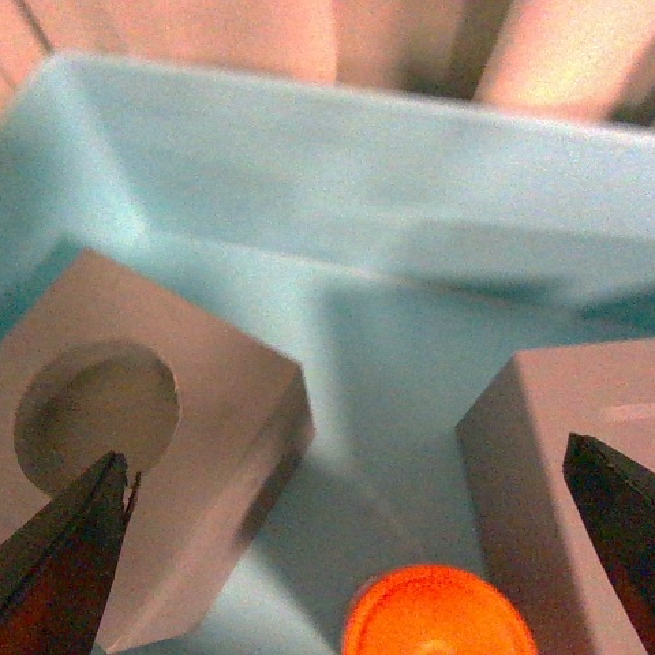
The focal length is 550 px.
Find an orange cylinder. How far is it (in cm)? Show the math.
Position in the image: (438, 617)
Edges: (351, 609), (516, 609)
Span in pixels = 516 - 351 = 165 px
Actual span ≈ 4.3 cm
Distance from the camera = focal length × actual span / span in pixels = 550 × 4.3 / 165 = 14.3 cm
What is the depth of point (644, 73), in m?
0.187
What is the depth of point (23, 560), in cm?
7.2
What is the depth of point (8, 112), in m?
0.205
